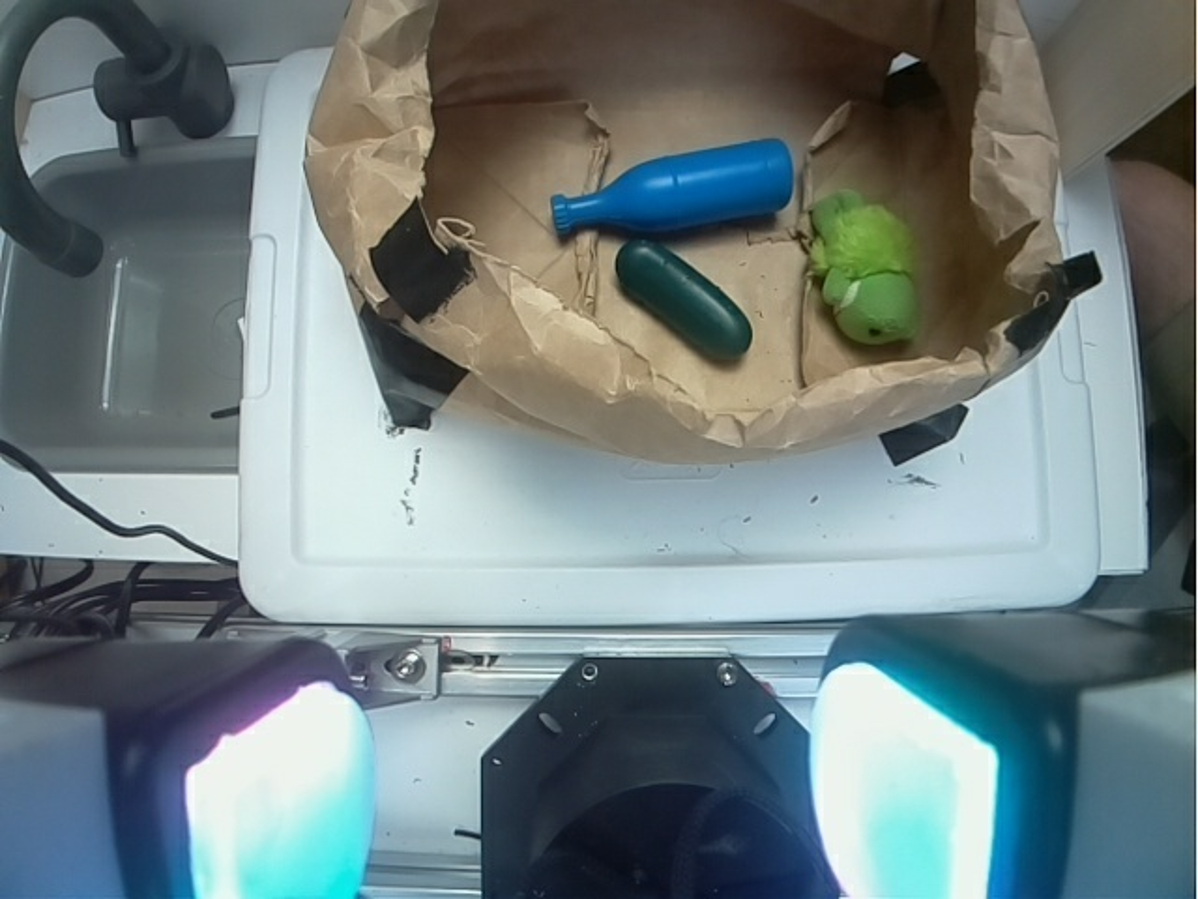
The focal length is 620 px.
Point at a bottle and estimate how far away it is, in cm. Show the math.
Location: (742, 178)
Edge pixels: (552, 215), (792, 171)
Apparent size = √((792 - 552)² + (215 - 171)²) = 244 px
Actual size ≈ 10.9 cm
Distance = focal length × actual size / apparent size = 620 × 10.9 / 244 = 27.7 cm
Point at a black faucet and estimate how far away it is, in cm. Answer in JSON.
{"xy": [173, 79], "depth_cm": 29.1}
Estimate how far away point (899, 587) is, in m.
0.278
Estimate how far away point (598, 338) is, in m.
0.168
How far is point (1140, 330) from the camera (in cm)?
28.5
